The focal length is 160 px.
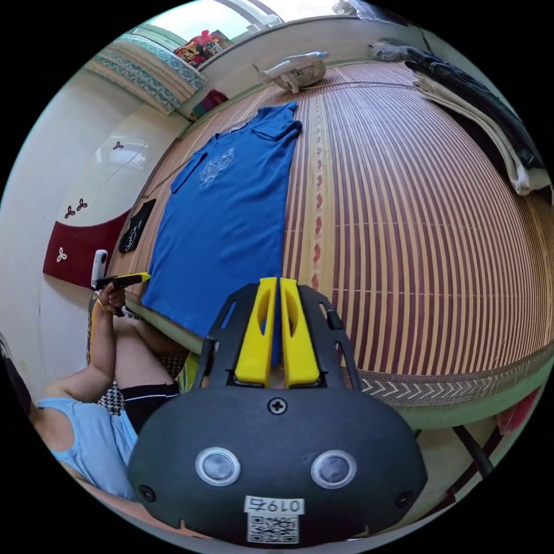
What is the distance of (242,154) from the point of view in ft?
1.388

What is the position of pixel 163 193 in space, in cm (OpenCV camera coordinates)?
(-71.6, -55.3, 79.9)

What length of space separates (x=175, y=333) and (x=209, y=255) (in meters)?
0.281

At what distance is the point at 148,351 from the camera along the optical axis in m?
0.618

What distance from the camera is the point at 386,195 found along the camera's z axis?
0.193m

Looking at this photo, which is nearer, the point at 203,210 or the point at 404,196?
the point at 404,196

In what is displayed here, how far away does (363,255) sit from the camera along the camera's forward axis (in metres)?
0.198

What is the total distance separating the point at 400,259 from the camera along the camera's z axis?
0.170 metres

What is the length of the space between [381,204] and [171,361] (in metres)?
1.075

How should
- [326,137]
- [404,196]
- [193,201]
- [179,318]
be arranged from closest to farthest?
[404,196]
[326,137]
[179,318]
[193,201]

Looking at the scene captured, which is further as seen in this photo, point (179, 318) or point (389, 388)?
point (179, 318)

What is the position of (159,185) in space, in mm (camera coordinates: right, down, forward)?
(-925, -754, 958)

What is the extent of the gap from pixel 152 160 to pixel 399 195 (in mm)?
2054

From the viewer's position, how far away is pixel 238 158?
16.78 inches

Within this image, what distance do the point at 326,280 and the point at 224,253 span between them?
226 millimetres

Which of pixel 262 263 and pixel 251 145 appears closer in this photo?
pixel 262 263

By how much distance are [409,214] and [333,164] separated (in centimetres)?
17.1

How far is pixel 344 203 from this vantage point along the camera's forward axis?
0.227 metres

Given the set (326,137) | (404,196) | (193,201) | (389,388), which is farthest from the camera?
(193,201)

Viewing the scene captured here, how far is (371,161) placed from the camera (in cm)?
21.3

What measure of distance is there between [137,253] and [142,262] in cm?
20.7

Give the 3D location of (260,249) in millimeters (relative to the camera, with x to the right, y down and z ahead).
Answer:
(-27, -57, 290)

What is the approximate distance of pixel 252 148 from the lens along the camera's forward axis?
40.6 centimetres
